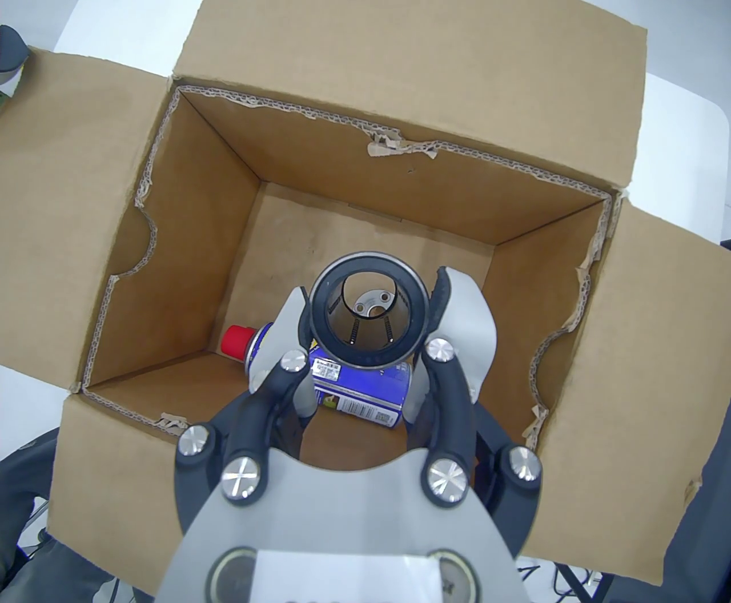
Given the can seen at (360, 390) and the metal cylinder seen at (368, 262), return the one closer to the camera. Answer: The metal cylinder is nearer.
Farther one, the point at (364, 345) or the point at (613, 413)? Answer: The point at (613, 413) is the farther one.
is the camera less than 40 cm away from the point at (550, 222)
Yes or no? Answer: yes
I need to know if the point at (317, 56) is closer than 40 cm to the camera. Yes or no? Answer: yes
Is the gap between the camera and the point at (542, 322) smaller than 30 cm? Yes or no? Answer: yes
